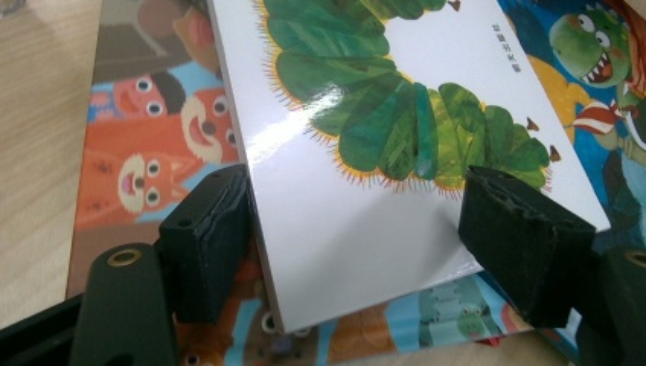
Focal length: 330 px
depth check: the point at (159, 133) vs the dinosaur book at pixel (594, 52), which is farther the dinosaur book at pixel (594, 52)
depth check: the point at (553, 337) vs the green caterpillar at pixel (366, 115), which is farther the point at (553, 337)
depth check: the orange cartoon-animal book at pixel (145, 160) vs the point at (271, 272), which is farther the orange cartoon-animal book at pixel (145, 160)
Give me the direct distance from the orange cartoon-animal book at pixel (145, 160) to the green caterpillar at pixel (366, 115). ~0.073 meters
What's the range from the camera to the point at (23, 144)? ~0.118 meters
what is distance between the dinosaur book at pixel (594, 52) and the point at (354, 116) ~0.173 meters
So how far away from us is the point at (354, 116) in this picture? ~0.101 meters
